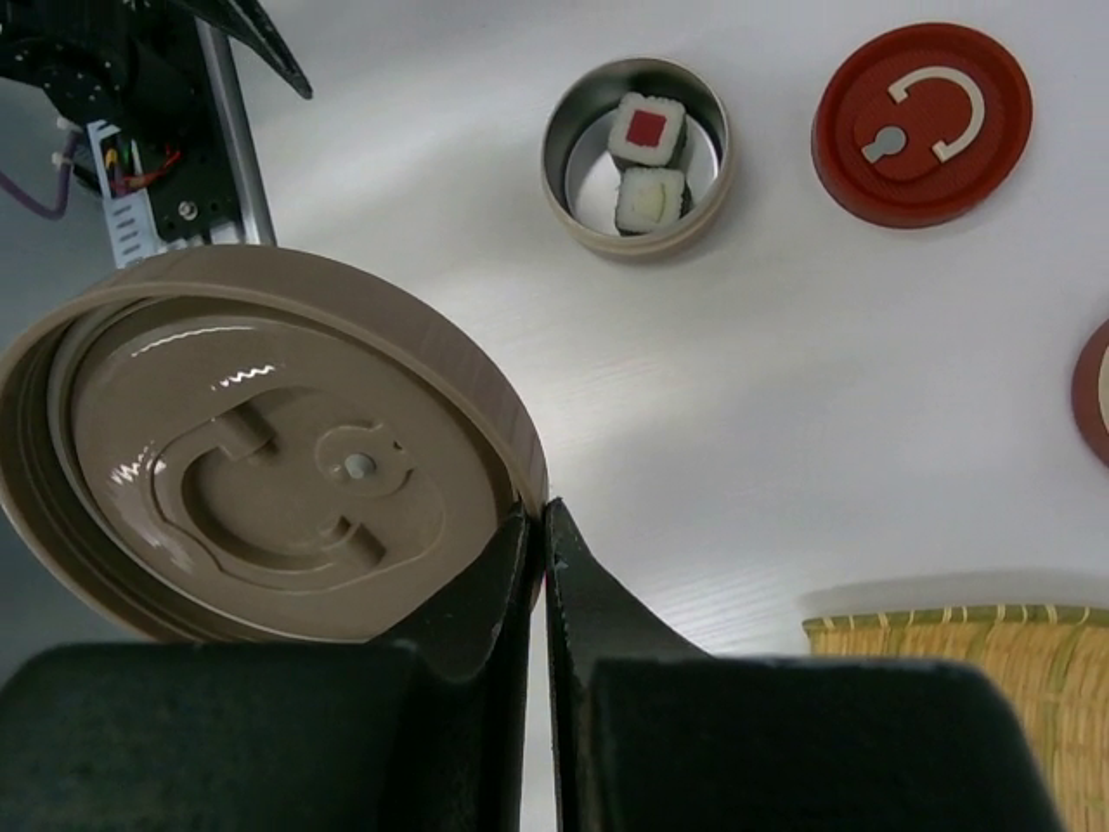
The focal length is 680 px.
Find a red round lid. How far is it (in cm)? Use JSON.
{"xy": [922, 129], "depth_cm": 39.0}
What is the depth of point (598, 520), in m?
0.443
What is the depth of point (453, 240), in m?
0.473
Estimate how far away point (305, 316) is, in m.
0.125
